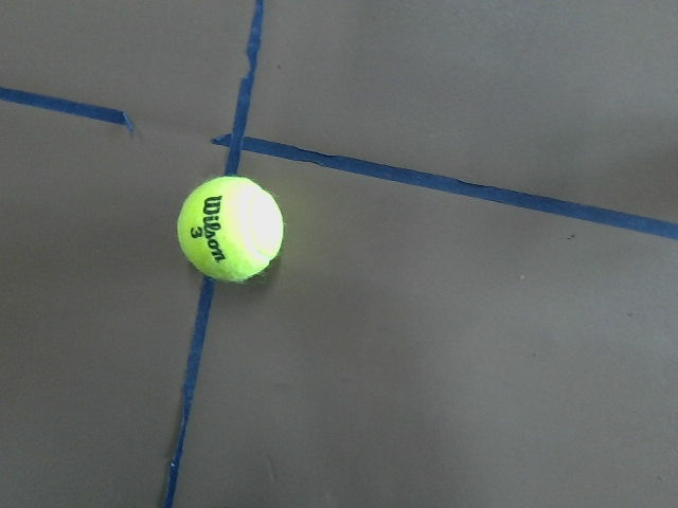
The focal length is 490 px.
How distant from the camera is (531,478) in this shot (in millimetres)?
344

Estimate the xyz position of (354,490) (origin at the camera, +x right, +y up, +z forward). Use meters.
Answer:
(0.010, -0.177, 0.363)

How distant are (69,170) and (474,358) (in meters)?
0.334

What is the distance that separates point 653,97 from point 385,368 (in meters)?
0.254

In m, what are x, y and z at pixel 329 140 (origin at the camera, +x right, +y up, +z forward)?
(-0.007, 0.080, 0.347)

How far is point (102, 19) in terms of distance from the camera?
366 mm

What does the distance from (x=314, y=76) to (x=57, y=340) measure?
11.28 inches

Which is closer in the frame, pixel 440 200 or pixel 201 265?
pixel 201 265

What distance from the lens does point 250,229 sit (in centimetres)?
30.4

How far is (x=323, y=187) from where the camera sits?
1.149 ft

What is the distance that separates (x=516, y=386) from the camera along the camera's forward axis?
341 millimetres

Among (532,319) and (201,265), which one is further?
(532,319)

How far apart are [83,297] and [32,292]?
4.5 cm

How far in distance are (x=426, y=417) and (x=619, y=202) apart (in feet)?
0.646

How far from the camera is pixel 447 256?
34.2 cm

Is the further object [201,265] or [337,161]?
[337,161]

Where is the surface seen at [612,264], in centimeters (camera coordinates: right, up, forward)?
(18.2, -0.8, 32.7)

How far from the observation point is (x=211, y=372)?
372 mm

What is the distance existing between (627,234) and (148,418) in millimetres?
373

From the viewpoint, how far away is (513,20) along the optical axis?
32.5 centimetres

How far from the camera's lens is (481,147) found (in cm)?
33.3
